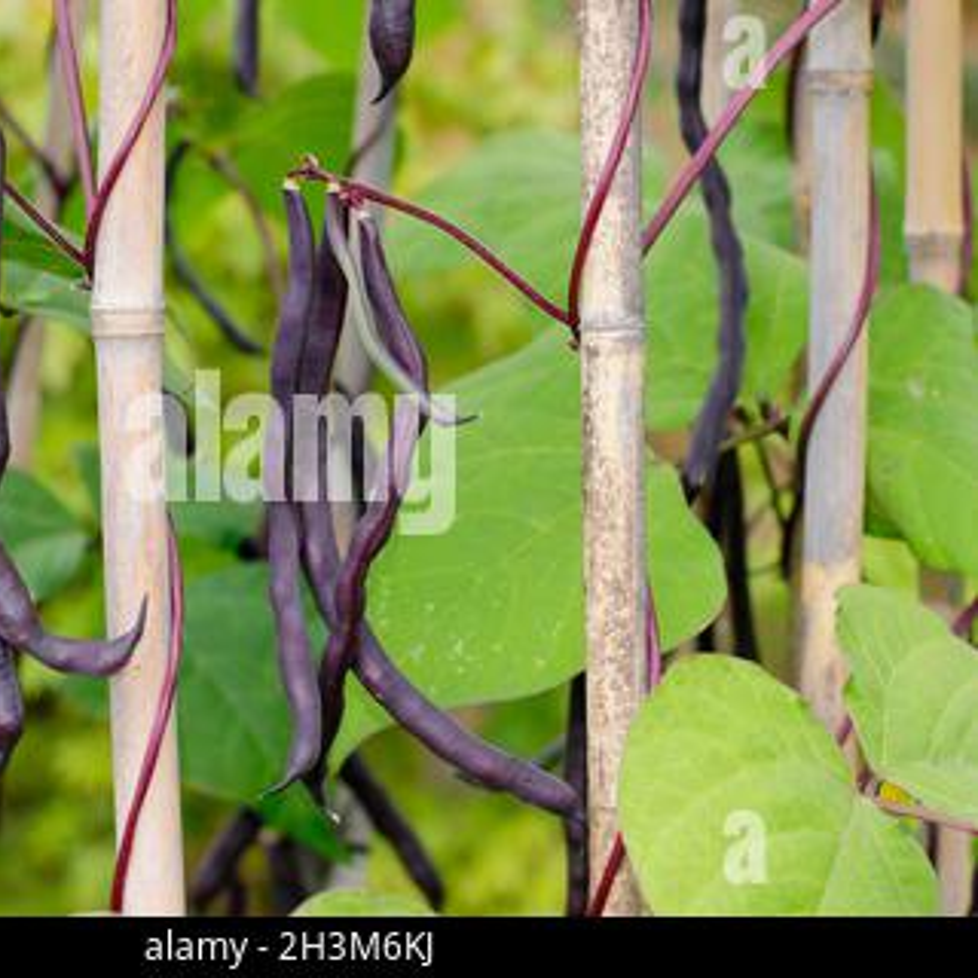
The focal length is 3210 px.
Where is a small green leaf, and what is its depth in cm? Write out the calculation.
Position in the image: (518, 548)
Edges: (349, 747), (576, 359)
Apparent size = √((576 - 349)² + (747 - 359)²) = 450 px
True size ≈ 11.8 cm
Depth = focal length · true size / apparent size = 3210 · 11.8 / 450 = 84.2 cm
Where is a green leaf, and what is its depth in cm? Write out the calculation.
Position in the image: (676, 282)
Edges: (438, 181), (796, 356)
Apparent size = √((796 - 438)² + (356 - 181)²) = 398 px
True size ≈ 11.8 cm
Depth = focal length · true size / apparent size = 3210 · 11.8 / 398 = 95.2 cm
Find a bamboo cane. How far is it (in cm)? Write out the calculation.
Position in the image: (352, 386)
Edges: (346, 887), (365, 32)
Apparent size = √((365 - 346)² + (887 - 32)²) = 855 px
True size ≈ 27.9 cm
Depth = focal length · true size / apparent size = 3210 · 27.9 / 855 = 104.7 cm
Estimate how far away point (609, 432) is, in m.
0.760
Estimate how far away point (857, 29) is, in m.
0.862
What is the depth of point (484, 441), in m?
0.880
